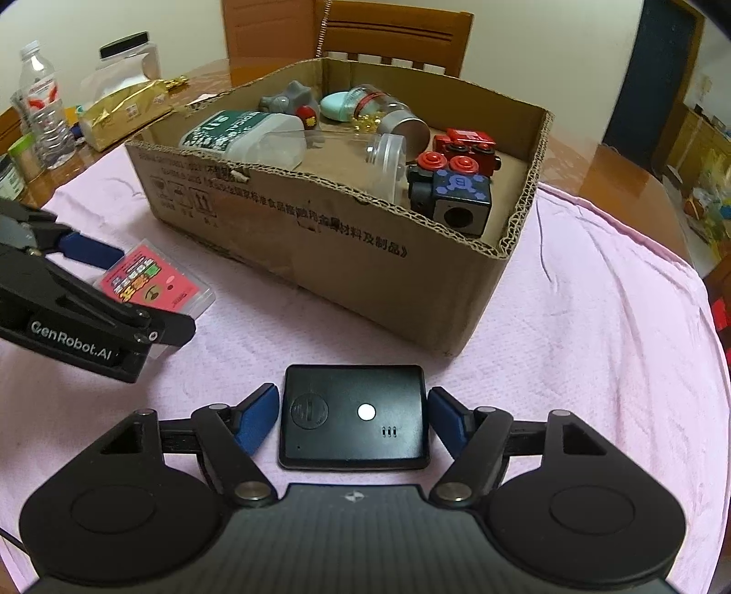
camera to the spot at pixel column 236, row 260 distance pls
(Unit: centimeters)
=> It's about 20.9 cm away.
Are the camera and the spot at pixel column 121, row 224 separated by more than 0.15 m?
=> yes
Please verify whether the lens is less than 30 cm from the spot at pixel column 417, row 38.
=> no
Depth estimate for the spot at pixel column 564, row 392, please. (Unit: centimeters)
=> Maybe 15.9 cm.
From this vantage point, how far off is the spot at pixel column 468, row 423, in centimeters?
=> Somewhere near 9.8 cm.
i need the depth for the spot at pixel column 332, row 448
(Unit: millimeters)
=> Depth: 127 mm.
